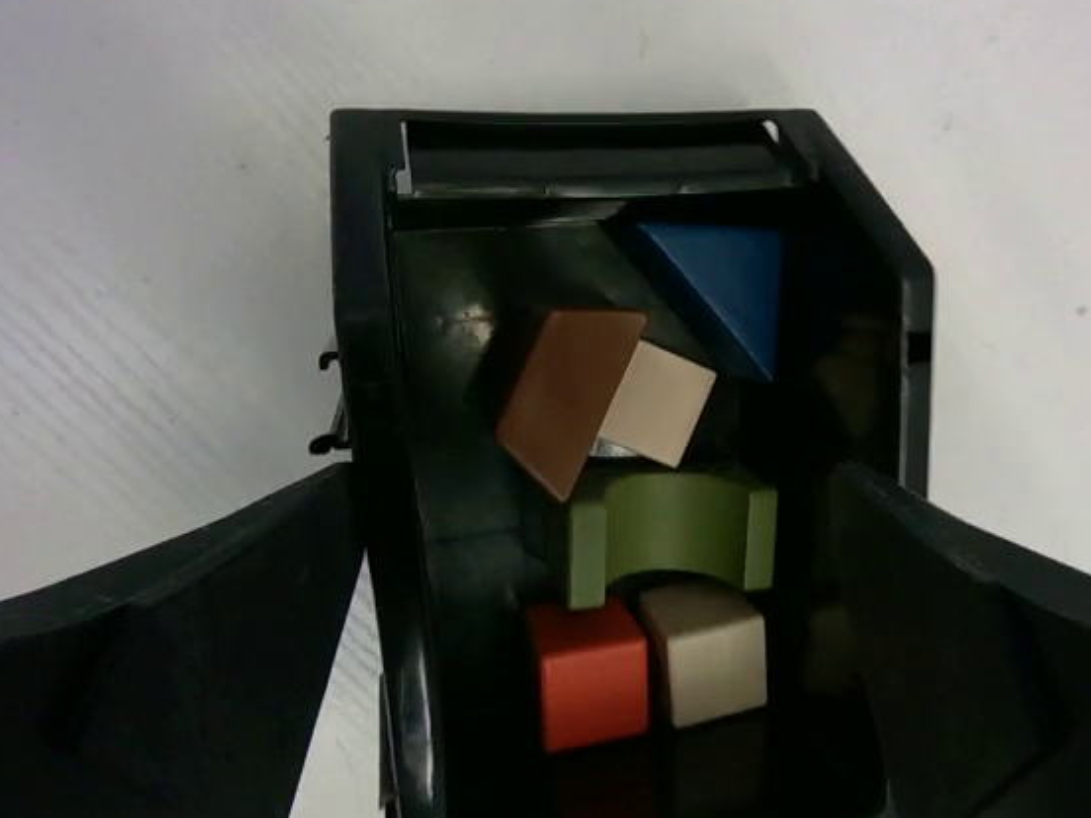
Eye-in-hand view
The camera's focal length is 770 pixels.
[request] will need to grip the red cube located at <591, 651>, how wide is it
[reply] 29 mm
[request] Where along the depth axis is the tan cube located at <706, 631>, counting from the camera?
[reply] 214 mm
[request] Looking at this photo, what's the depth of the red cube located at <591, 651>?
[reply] 205 mm
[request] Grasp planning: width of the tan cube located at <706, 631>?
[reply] 31 mm
